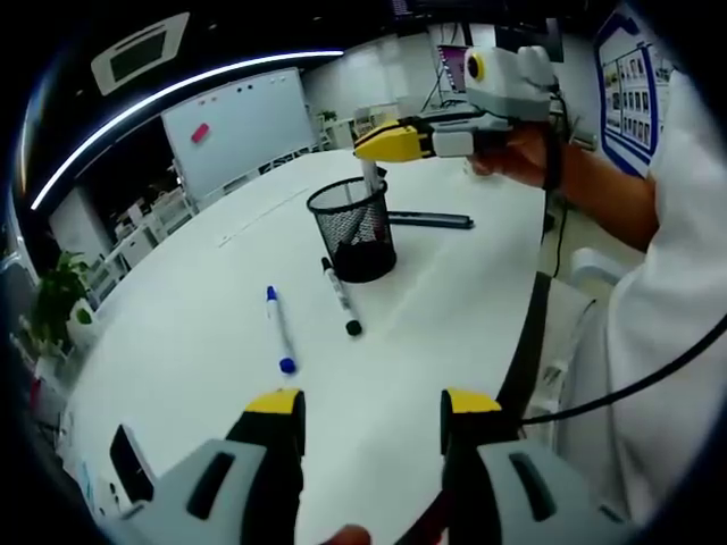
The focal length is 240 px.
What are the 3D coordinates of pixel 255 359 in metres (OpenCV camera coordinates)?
(-0.124, 0.087, 0.219)

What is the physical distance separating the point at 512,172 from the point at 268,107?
1.457 meters

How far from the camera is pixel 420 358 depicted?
0.188m

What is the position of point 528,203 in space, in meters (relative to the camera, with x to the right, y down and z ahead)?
(0.271, -0.126, 0.338)

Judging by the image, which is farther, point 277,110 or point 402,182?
point 277,110

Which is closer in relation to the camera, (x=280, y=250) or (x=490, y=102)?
(x=490, y=102)

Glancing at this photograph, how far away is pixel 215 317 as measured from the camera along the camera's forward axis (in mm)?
284

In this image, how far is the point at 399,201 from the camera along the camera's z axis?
422 mm

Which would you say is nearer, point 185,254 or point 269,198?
point 185,254

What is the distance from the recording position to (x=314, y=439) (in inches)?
5.85

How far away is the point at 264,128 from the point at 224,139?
0.253 metres

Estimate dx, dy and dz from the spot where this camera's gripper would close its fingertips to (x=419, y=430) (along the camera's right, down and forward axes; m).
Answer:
(0.036, 0.060, 0.018)

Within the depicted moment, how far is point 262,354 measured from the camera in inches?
8.71

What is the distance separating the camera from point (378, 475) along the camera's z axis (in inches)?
4.78

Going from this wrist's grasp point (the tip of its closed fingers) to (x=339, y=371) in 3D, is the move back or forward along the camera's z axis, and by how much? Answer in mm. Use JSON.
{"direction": "forward", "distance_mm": 69}

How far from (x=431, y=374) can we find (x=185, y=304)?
41.1 cm

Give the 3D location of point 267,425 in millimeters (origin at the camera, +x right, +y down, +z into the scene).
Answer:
(-40, 56, 71)

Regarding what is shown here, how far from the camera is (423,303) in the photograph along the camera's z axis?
233 millimetres

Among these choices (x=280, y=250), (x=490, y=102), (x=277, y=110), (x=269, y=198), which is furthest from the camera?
(x=277, y=110)

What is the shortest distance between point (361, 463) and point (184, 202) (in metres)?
3.341

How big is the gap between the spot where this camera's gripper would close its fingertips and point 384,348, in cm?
8.2

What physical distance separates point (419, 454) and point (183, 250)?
762 millimetres

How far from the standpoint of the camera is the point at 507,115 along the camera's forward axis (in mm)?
139

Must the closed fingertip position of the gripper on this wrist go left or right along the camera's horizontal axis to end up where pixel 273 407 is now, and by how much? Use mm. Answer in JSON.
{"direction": "left", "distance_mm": 40}

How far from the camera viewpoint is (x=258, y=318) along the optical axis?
10.44 inches

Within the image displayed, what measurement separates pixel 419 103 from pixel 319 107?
3.792 metres

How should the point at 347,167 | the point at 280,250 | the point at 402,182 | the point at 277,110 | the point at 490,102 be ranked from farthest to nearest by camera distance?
the point at 277,110 > the point at 347,167 > the point at 402,182 > the point at 280,250 > the point at 490,102
